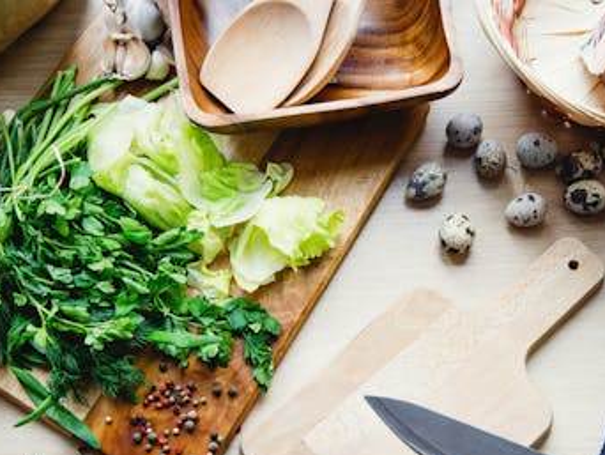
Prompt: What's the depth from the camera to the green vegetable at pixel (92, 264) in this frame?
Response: 109.7 centimetres

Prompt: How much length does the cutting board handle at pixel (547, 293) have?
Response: 9.8 centimetres

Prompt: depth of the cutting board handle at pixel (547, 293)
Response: 113.1 centimetres

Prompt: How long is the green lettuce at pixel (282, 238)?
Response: 10.1 centimetres

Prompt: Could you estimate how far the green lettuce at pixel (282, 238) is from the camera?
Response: 111.4 centimetres

